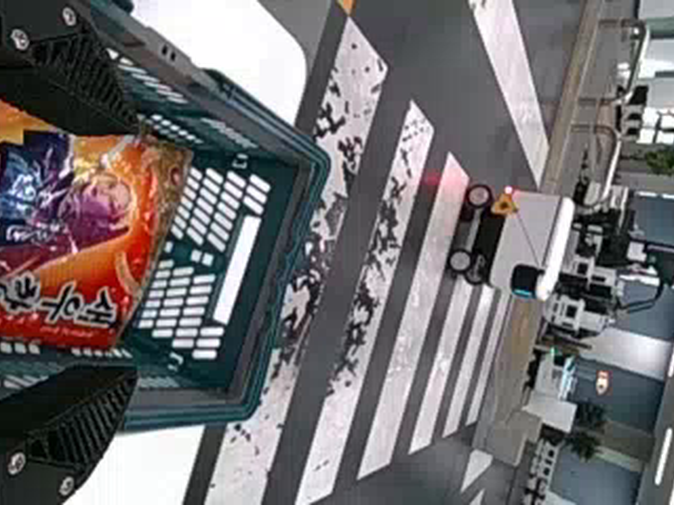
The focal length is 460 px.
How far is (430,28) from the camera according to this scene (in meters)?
2.491

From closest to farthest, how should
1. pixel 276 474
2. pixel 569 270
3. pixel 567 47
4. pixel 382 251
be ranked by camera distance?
pixel 276 474 < pixel 382 251 < pixel 567 47 < pixel 569 270

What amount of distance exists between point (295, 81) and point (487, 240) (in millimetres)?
3133

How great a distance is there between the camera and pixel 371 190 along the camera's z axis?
7.574ft

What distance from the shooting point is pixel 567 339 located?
9159 mm

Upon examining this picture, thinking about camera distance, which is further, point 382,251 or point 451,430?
point 451,430

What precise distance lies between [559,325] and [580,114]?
162.66 inches

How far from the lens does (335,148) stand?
1968 mm

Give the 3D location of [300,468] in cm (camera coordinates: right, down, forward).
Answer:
(-19.0, 109.3, 230.0)

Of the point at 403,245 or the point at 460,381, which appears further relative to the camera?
the point at 460,381

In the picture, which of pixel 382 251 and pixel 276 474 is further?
pixel 382 251

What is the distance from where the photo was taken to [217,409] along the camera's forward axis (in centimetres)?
30.2

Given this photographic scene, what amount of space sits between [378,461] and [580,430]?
414.94 inches

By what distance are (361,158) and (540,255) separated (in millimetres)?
1749

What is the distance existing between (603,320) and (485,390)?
3938mm

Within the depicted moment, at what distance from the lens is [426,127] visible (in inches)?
106.71

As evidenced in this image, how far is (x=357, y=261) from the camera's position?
92.13 inches

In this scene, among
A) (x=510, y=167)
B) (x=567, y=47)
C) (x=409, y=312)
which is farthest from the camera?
(x=567, y=47)

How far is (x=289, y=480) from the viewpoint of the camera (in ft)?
7.321

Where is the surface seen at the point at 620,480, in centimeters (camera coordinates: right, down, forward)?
(658.1, 534.5, 1115.2)

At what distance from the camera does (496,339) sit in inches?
223.69

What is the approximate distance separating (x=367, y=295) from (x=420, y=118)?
1041 mm

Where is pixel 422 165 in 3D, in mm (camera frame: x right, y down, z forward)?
(502, -523, 2771)
